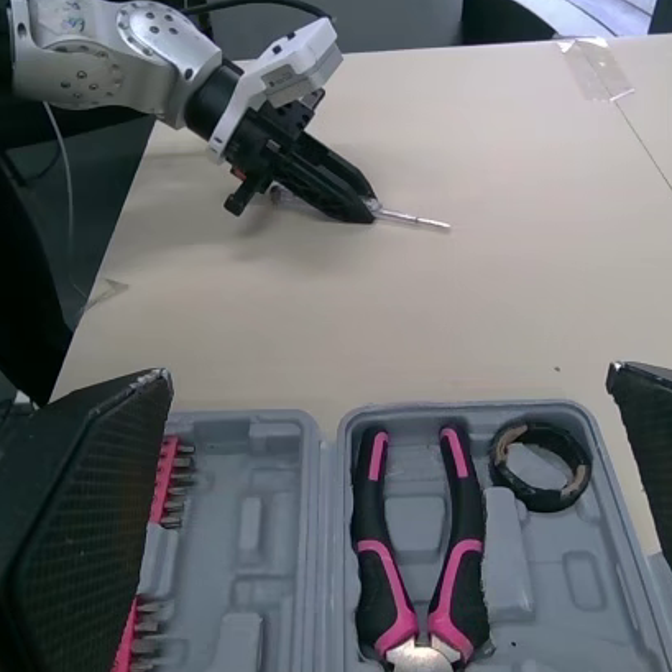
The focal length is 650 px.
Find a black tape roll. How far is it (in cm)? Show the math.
Position in the image: (543, 500)
Opposite edges: (498, 432), (581, 495)
Apparent size = sqrt((581 - 498)^2 + (495 - 432)^2) = 104 px
Real size ≈ 4.4 cm
Distance from the camera = focal length * real size / apparent size = 650 * 4.4 / 104 = 27.5 cm
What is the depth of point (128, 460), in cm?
8.3
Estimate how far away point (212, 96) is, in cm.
41.7
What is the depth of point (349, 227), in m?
0.455
